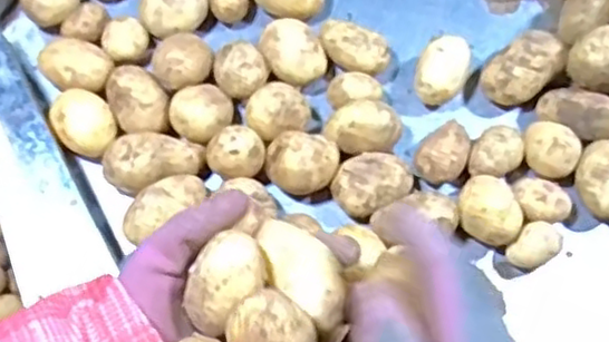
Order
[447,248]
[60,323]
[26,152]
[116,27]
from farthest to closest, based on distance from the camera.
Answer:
[116,27]
[26,152]
[60,323]
[447,248]

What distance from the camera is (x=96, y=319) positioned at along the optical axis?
0.37 metres

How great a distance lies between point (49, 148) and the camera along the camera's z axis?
477mm

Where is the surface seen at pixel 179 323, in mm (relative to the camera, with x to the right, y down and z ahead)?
(-63, 77, 382)

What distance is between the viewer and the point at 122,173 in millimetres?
482

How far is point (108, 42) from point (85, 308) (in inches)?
8.66

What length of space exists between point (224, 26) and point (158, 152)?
0.13 metres

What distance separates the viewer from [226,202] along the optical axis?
387mm

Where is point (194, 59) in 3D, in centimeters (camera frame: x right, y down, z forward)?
(-7.4, -7.5, 50.6)

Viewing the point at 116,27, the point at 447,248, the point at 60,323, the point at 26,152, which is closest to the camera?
the point at 447,248

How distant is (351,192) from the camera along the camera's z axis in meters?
0.48

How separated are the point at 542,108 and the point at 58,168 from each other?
321 millimetres

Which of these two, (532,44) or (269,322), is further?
(532,44)

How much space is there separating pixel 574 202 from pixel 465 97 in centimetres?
10.3

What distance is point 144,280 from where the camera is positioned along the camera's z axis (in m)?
0.38

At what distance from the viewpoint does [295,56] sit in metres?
0.52

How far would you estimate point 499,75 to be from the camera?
510mm

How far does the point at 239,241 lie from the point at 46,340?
0.10 metres

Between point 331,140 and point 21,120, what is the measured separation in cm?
20.1

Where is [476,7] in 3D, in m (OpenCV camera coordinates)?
(0.128, -0.122, 0.557)

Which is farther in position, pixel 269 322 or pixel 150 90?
pixel 150 90

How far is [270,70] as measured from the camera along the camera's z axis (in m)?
0.52

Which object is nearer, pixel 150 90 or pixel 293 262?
pixel 293 262
